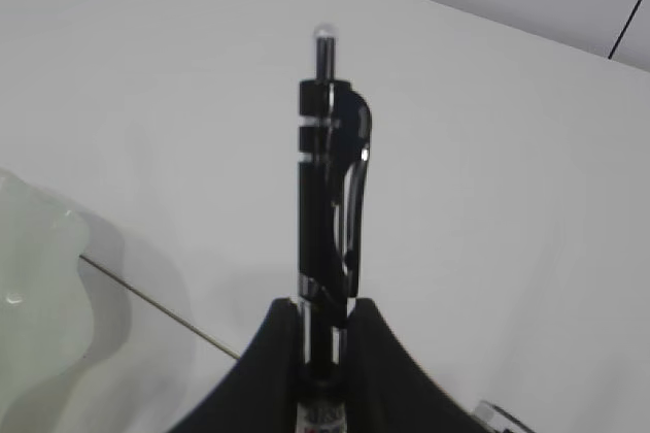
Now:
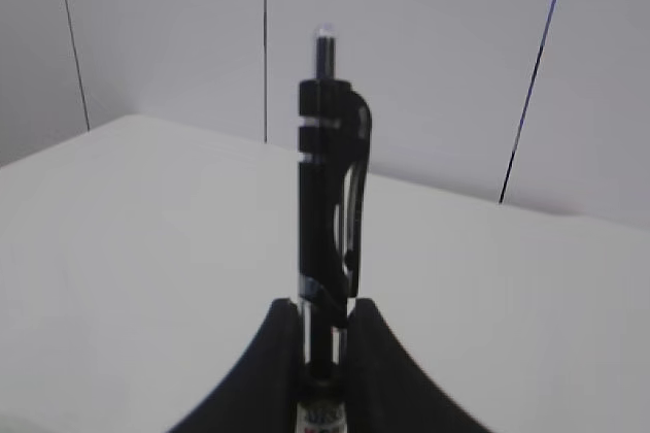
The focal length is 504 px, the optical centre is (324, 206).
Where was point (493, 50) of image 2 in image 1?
out of view
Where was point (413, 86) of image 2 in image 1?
out of view
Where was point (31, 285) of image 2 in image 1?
[73, 72]
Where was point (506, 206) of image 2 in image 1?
[617, 65]
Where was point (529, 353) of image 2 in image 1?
[617, 218]
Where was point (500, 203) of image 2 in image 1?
[609, 60]
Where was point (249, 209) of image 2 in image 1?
[313, 28]
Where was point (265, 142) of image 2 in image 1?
out of view
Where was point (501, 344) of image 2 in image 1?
[584, 205]
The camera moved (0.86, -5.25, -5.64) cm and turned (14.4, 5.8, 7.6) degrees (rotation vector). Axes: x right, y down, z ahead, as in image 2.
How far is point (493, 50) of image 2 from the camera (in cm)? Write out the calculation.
Match in image 1: out of view, so can't triangulate
Depth ≈ 68.2 cm
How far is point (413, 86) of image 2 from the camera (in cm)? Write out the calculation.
Match in image 1: out of view, so can't triangulate
Depth ≈ 74.5 cm
